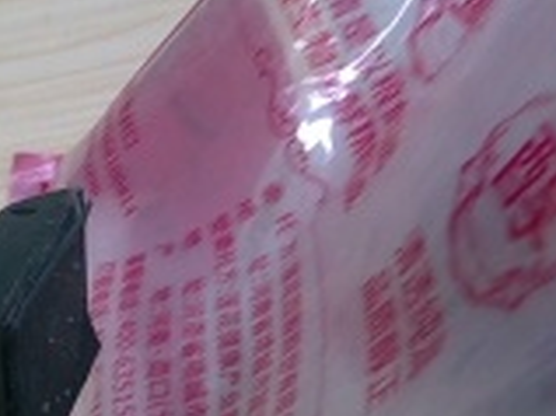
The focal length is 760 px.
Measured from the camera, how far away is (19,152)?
22.5 cm

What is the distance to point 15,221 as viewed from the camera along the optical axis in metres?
0.095

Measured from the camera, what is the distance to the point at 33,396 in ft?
0.256

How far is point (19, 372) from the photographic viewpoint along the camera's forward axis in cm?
7.5

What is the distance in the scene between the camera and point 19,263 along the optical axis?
0.273ft

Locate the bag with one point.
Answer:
(536,232)

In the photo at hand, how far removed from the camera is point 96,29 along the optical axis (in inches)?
10.69

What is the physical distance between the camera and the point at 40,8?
27.7cm

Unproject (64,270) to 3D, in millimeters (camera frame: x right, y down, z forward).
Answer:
(-26, 8, 90)

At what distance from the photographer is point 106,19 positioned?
277 mm
